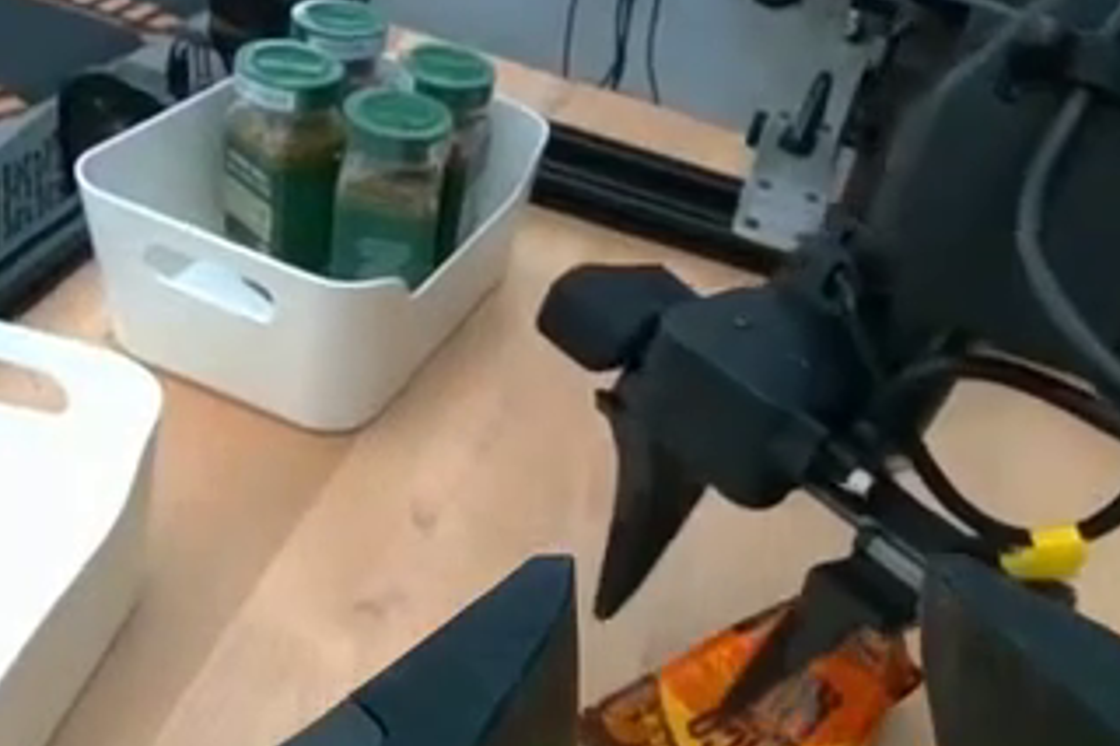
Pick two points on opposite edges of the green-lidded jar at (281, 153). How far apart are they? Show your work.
Real size ≈ 5.1 cm
Opposite edges: (225, 146), (336, 160)
Size in the image = √((336 − 225)² + (160 − 146)²) = 112 px
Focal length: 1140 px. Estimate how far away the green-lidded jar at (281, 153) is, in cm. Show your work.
Distance from the camera = focal length × real size / size in the image = 1140 × 5.1 / 112 = 51.9 cm
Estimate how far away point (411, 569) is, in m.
0.429
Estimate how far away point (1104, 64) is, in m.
0.224
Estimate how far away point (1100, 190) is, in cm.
23.3
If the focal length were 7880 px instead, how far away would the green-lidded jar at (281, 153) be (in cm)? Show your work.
Distance from the camera = focal length × real size / size in the image = 7880 × 5.1 / 112 = 358.8 cm
